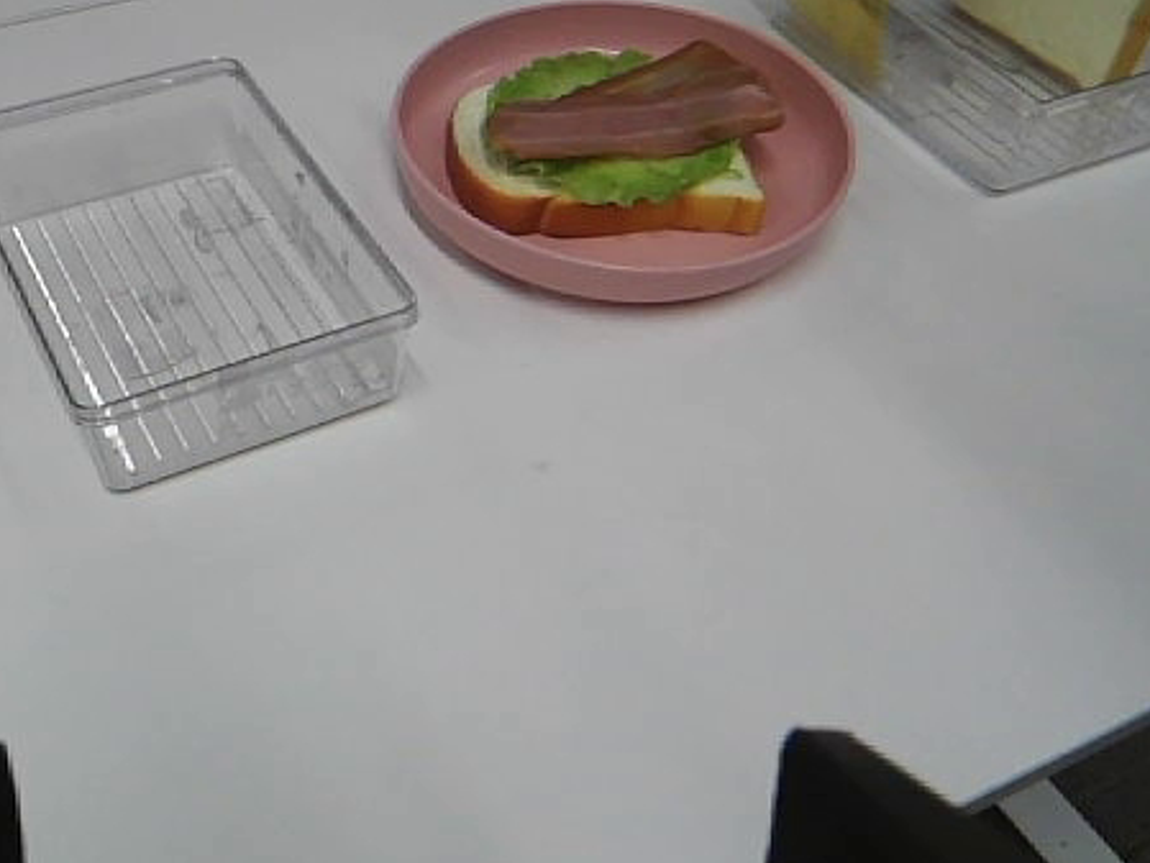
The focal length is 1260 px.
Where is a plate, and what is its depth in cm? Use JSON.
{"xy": [802, 162], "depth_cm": 58.6}
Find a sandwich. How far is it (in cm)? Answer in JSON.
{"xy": [592, 139], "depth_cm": 55.7}
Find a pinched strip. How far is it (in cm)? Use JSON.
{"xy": [695, 98], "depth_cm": 57.1}
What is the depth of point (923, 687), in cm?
42.1
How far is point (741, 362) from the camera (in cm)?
52.2
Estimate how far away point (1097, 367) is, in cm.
52.4
